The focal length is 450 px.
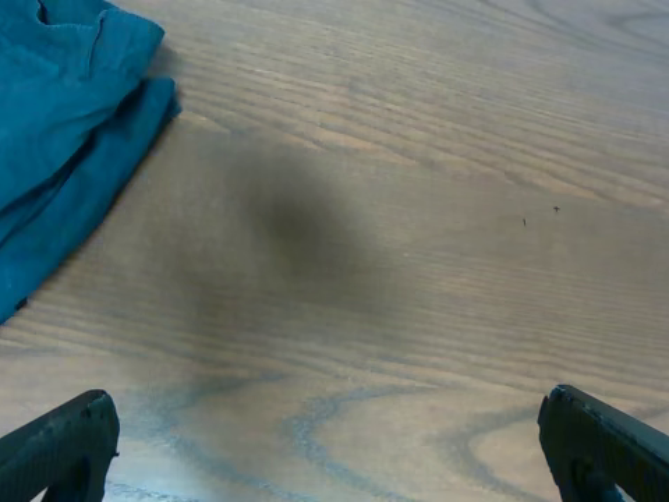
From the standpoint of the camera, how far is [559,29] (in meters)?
0.492

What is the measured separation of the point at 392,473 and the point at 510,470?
8.6 cm

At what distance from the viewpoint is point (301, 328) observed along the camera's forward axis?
315 mm

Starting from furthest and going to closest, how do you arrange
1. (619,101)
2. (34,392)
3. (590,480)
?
(619,101)
(34,392)
(590,480)

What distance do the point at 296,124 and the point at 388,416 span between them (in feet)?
0.779

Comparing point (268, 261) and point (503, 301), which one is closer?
point (268, 261)

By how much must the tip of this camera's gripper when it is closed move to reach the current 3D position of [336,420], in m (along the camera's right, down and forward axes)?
(0.003, 0.078, 0.204)

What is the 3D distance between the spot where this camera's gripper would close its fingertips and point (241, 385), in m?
0.214

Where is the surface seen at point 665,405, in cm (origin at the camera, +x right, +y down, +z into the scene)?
(26.1, 12.1, 35.5)

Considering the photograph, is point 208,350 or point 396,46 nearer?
point 208,350

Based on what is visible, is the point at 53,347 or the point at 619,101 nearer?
the point at 53,347

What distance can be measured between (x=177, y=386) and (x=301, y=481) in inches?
3.86

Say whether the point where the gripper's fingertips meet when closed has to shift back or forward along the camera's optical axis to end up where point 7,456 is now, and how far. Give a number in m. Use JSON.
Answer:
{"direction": "back", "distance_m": 0.030}

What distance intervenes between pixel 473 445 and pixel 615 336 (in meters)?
0.158

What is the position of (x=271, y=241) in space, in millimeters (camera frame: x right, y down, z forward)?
(-47, -7, 334)

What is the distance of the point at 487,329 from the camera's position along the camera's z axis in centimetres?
34.6

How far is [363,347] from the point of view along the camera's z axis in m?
0.320

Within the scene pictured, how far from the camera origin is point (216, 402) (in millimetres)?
287

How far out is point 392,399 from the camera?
0.311 metres

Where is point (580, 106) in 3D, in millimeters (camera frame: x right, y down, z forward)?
(248, -145, 456)

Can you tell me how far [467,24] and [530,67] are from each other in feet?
0.256

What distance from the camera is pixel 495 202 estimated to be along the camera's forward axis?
391 millimetres

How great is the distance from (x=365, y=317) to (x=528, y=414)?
0.454ft

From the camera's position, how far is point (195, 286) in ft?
1.018

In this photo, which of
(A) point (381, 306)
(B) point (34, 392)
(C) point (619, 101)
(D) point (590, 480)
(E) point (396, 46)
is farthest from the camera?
(C) point (619, 101)

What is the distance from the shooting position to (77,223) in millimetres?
293

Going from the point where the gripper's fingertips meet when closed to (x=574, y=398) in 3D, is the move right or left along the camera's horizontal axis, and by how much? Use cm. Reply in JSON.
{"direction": "right", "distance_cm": 4.7}
